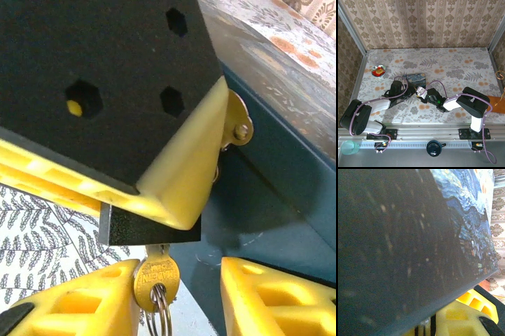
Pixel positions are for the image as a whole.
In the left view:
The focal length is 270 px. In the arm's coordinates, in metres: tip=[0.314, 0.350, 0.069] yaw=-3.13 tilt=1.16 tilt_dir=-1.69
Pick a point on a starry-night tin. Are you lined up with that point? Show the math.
Starry-night tin: pixel (288, 210)
Spot straight below the gripper: (182, 272)
Offset right in the picture ≈ 0.021 m
Offset up in the picture ≈ 0.008 m
Picture right, in the arm's axes = (cos(yaw), sin(yaw)) = (cos(-3.13), sin(-3.13)) = (-1.000, -0.012)
Picture up, in the arm's axes = (-sin(yaw), cos(yaw)) = (0.012, -1.000)
Move = offset right × picture right + offset up × picture up = 0.021 × (-1.000, -0.012) + 0.008 × (0.012, -1.000) = (-0.021, -0.008) m
New position = tip + move = (0.314, 0.350) + (-0.021, -0.008) = (0.293, 0.342) m
Distance to move = √((-0.021)² + (-0.008)²) = 0.022 m
Lined up (within 0.02 m)? 0.022 ≥ 0.02, so no
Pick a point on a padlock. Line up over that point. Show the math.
Padlock: pixel (149, 229)
Spot straight below the gripper: (182, 272)
Offset right in the picture ≈ -0.017 m
Offset up in the picture ≈ 0.002 m
Picture right, in the arm's axes = (cos(yaw), sin(yaw)) = (cos(-3.13), sin(-3.13)) = (-1.000, -0.012)
Picture up, in the arm's axes = (-sin(yaw), cos(yaw)) = (0.012, -1.000)
Move = offset right × picture right + offset up × picture up = -0.017 × (-1.000, -0.012) + 0.002 × (0.012, -1.000) = (0.017, -0.002) m
New position = tip + move = (0.314, 0.350) + (0.017, -0.002) = (0.331, 0.348) m
Distance to move = √(0.017² + (-0.002)²) = 0.017 m
Lined up to begin with (within 0.02 m)? 0.017 < 0.02, so yes
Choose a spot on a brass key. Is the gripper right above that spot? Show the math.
Brass key: pixel (155, 273)
Spot straight below the gripper: (182, 272)
Offset right in the picture ≈ -0.011 m
Offset up in the picture ≈ -0.005 m
Picture right, in the arm's axes = (cos(yaw), sin(yaw)) = (cos(-3.13), sin(-3.13)) = (-1.000, -0.012)
Picture up, in the arm's axes = (-sin(yaw), cos(yaw)) = (0.012, -1.000)
Move = offset right × picture right + offset up × picture up = -0.011 × (-1.000, -0.012) + (-0.005) × (0.012, -1.000) = (0.011, 0.005) m
New position = tip + move = (0.314, 0.350) + (0.011, 0.005) = (0.325, 0.355) m
Distance to move = √(0.011² + 0.005²) = 0.012 m
Lined up (within 0.02 m)? 0.012 < 0.02, so yes
